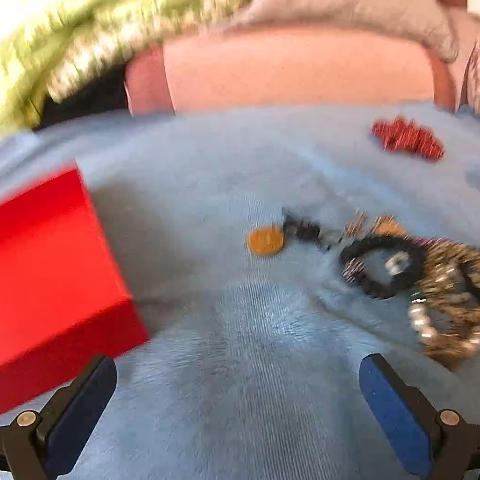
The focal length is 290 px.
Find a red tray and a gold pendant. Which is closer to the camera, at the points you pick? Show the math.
Red tray: at (7, 297), depth ≈ 17.3 cm
Gold pendant: at (264, 240), depth ≈ 19.6 cm
Comparison: 17.3 < 19.6
Closer: red tray
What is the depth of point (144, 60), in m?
0.457
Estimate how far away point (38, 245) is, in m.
0.217
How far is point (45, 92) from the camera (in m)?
0.463
